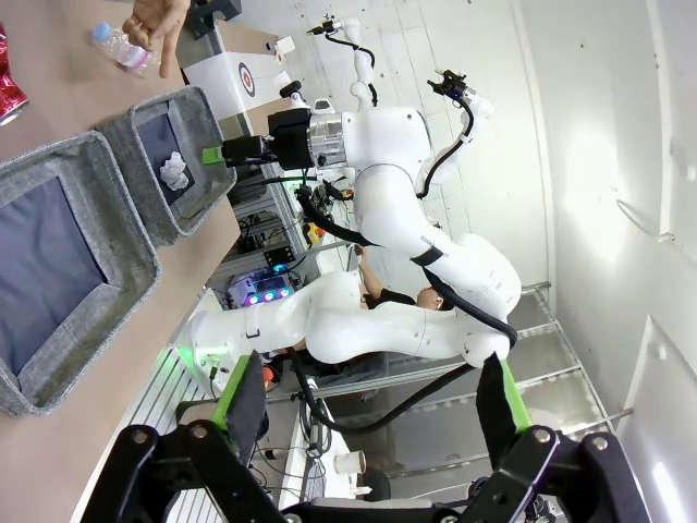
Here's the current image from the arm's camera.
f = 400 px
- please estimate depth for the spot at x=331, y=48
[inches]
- 113.7in.
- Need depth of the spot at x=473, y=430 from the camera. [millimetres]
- 3051mm.
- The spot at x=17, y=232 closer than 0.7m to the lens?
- Yes.
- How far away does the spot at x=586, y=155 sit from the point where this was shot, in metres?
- 2.409m.
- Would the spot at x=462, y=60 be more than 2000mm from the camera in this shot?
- Yes.
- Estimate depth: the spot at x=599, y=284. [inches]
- 103.6in.
